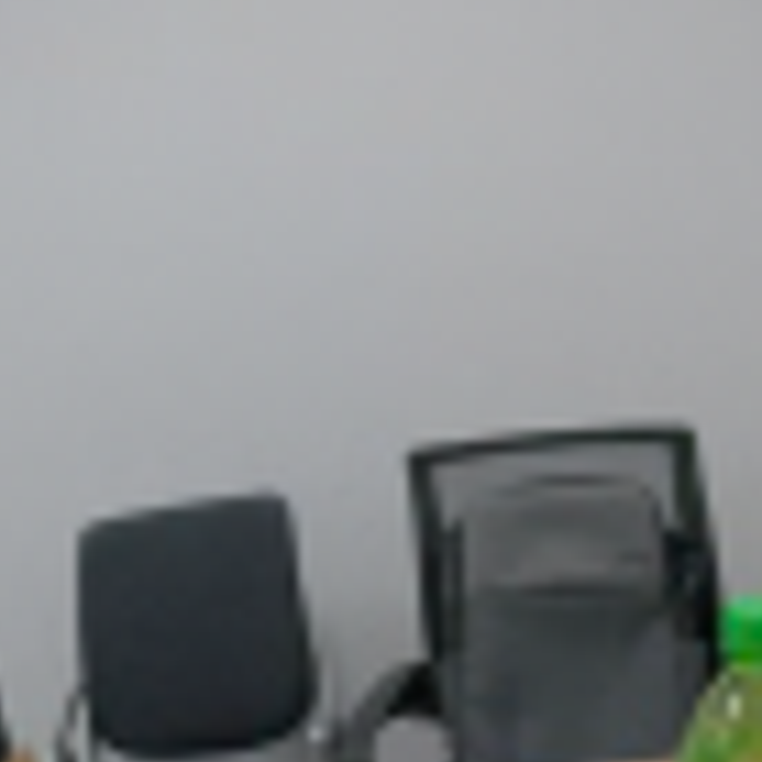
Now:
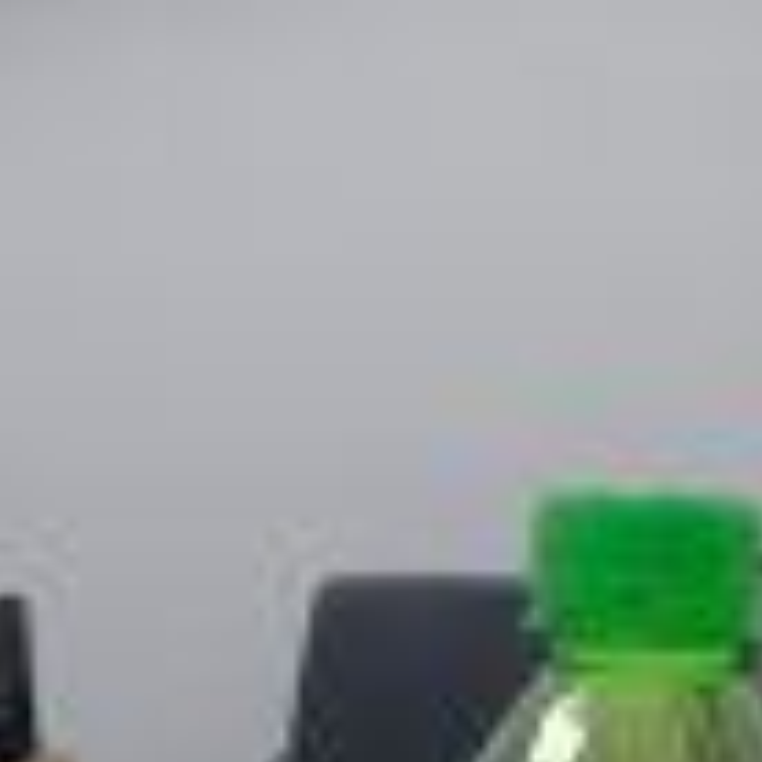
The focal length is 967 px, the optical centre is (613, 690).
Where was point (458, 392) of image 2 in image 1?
[170, 331]
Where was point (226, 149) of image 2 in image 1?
out of view
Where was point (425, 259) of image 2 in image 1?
[127, 216]
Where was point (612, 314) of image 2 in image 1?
[301, 241]
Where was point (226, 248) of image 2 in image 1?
out of view
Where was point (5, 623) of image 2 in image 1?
out of view
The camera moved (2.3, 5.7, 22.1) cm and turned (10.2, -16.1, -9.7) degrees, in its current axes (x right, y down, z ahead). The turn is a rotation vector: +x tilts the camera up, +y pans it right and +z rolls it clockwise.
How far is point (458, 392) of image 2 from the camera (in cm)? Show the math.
In image 1: (170, 331)
Lens distortion: too large to triangulate
Depth by eye ≈ 151.8 cm
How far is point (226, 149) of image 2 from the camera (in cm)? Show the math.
In image 1: out of view, so can't triangulate
Depth by eye ≈ 148.8 cm
